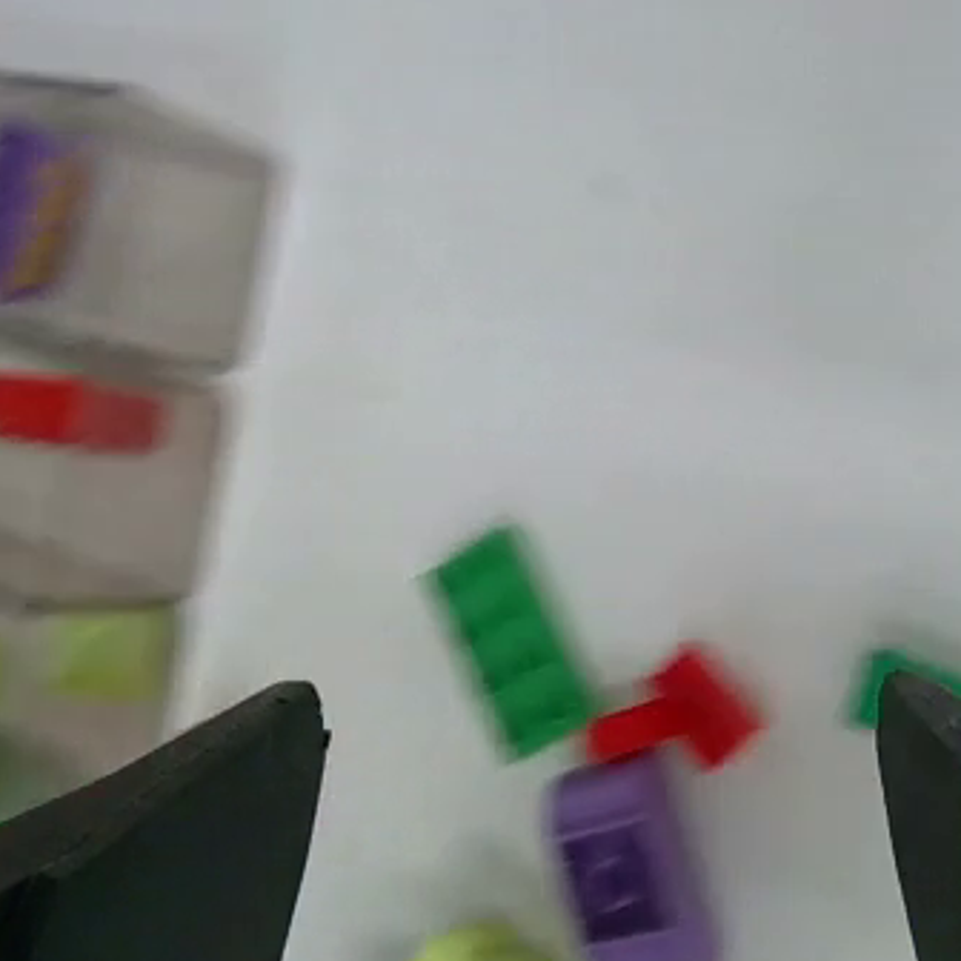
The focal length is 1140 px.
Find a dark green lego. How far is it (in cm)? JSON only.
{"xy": [496, 610], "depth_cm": 33.2}
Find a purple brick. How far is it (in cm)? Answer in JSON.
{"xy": [616, 830], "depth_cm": 30.4}
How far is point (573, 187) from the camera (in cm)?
33.1
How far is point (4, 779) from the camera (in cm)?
43.3
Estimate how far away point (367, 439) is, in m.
0.365
